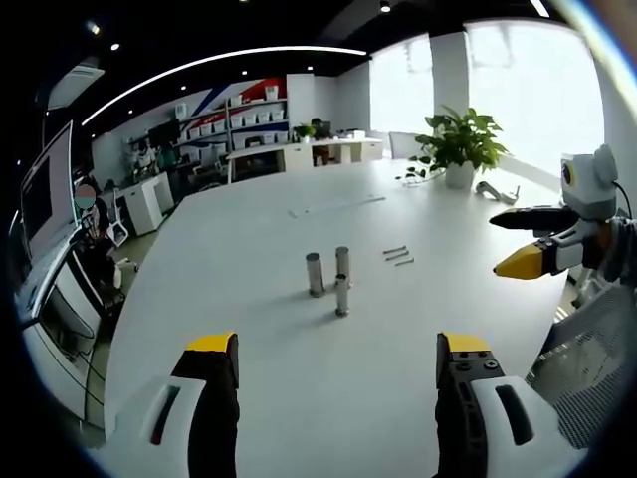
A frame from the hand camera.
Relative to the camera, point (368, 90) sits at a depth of 3.730 metres.
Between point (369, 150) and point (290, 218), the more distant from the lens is point (369, 150).
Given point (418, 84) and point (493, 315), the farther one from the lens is point (418, 84).
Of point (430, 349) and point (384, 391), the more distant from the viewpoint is point (430, 349).
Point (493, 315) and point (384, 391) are 0.202 metres apart.
